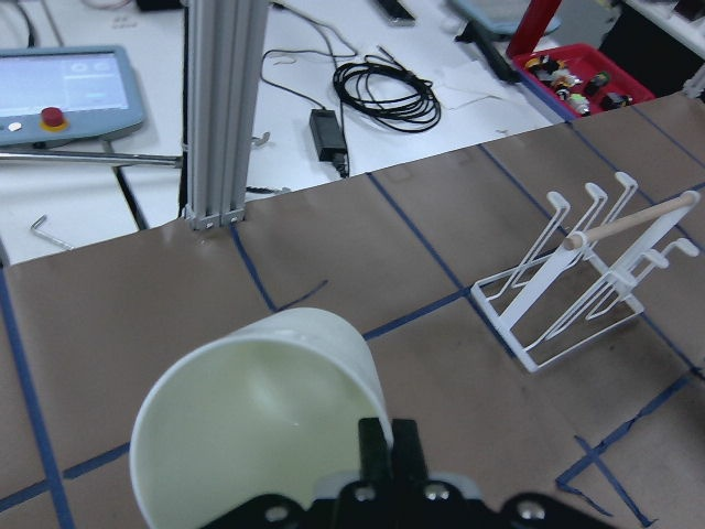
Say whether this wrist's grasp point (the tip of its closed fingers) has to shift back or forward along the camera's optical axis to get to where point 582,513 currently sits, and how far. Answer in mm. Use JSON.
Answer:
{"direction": "back", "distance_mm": 54}

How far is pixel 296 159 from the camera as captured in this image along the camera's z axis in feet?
2.85

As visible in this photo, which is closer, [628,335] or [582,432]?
[582,432]

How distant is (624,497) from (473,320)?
0.823 feet

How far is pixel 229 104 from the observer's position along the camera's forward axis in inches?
19.62

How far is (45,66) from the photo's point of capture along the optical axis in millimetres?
810

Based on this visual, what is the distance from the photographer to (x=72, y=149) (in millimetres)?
752

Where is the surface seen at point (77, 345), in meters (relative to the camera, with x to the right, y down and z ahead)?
(-0.276, 0.078, 0.507)

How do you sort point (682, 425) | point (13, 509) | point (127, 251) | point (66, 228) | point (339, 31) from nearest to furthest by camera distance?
point (13, 509), point (127, 251), point (682, 425), point (66, 228), point (339, 31)

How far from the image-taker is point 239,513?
105 millimetres

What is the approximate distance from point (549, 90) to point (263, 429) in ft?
3.81

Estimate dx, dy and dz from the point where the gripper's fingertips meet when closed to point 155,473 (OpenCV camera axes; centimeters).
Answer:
(-7.7, 0.9, 0.5)

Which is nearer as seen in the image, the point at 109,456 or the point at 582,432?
the point at 109,456

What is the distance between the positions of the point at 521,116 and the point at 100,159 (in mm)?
854

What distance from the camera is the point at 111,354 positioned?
51.0 cm

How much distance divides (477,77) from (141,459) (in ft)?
3.89

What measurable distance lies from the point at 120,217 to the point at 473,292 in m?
0.49

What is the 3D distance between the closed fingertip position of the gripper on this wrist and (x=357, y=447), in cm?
4.5

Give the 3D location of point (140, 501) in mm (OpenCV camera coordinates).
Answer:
(-66, 72, 156)

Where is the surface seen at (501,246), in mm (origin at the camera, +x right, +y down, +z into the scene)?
(215, -30, 748)

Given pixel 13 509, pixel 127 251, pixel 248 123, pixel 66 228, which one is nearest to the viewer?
pixel 13 509

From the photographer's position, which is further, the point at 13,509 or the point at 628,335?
the point at 628,335

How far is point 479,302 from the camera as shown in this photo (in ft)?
2.19

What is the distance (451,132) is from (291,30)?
1.374 ft

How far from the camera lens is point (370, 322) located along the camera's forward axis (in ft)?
2.00

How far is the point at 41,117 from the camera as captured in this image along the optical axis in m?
0.73

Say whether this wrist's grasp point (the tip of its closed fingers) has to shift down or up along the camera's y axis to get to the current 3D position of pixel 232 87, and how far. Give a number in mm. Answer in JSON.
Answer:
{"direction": "up", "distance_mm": 228}
